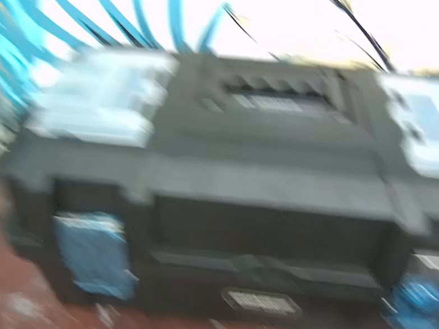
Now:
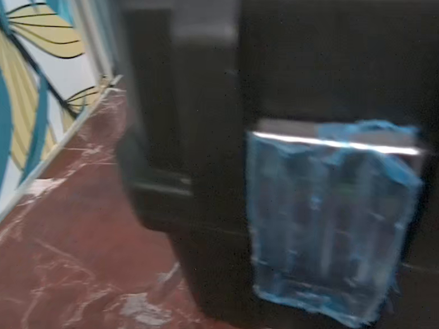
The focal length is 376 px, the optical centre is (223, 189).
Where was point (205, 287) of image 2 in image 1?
[56, 286]
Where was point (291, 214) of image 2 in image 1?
[81, 249]
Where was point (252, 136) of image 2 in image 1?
[60, 221]
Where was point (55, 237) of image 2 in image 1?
out of view
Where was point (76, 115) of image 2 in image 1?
out of view
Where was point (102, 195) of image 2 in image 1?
out of view
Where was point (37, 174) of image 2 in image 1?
out of view
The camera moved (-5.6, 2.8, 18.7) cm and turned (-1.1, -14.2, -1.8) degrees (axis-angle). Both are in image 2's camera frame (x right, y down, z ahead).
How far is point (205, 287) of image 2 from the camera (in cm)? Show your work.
Match in image 1: (56, 286)
Lens distortion: small, but non-square pixels can throw off triangulation
Depth ≈ 18.0 cm
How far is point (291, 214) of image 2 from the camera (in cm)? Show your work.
Match in image 1: (81, 249)
Lens distortion: small
Corrected for the turn = (81, 249) rotated by (1.1, 14.2, 1.8) degrees = (179, 235)
Shift in x = 179 - 291 = -112 px
Pixels from centre = 179 - 223 = -44 px
Depth = (focal length * move right - pixels from centre * move ahead) / shift = (376 * (-5.6) - (-44) * 18.7) / (-112) = (-2105.6 - (-822.8)) / (-112) = -1282.8 / (-112) = 11.5 cm
